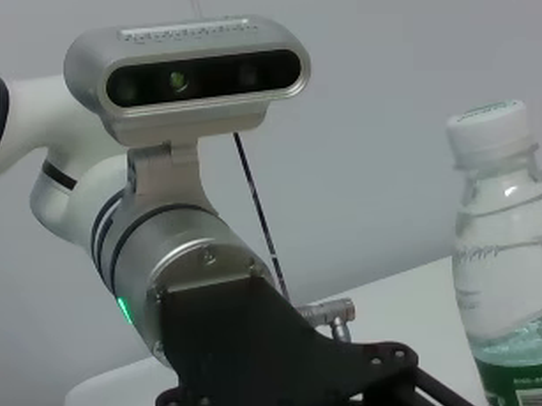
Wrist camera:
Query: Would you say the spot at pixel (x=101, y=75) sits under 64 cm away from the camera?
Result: Yes
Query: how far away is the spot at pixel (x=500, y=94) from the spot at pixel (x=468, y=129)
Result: I'd say 479 mm.
